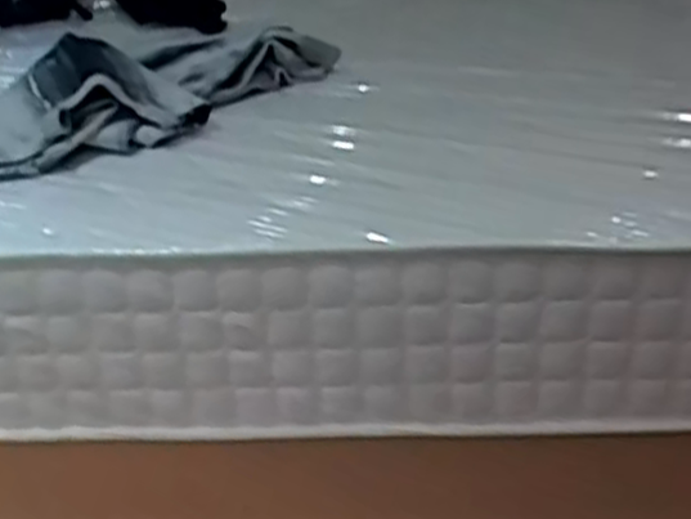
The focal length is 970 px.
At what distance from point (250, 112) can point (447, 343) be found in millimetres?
447

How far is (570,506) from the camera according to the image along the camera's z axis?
1115 mm

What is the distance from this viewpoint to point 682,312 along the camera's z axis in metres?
0.96

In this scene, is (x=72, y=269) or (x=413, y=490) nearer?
(x=72, y=269)

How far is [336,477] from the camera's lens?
1.11 metres

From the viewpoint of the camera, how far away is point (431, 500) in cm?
112.6

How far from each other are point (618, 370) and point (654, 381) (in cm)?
3.8

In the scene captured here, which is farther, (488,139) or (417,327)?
(488,139)

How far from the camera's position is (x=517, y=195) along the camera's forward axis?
990mm

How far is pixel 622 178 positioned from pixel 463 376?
26.1 centimetres

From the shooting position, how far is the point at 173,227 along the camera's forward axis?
1.02 m

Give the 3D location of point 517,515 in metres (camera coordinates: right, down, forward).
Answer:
(0.200, 0.297, 1.130)

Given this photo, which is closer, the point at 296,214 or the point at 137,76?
the point at 296,214

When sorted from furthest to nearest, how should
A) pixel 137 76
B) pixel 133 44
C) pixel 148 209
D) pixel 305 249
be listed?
pixel 133 44 → pixel 137 76 → pixel 148 209 → pixel 305 249

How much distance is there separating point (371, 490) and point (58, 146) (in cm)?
53.9

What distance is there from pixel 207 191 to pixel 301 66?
342mm

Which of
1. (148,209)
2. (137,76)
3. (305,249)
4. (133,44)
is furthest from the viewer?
(133,44)

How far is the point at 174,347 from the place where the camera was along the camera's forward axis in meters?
1.04

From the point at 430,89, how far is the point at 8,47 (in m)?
0.80

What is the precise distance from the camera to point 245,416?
107.1cm

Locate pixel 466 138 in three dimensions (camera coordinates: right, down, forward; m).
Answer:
(0.140, -0.140, 1.141)

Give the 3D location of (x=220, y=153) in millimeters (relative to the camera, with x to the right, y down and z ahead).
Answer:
(-148, -125, 1156)

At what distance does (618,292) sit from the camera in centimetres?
95.4
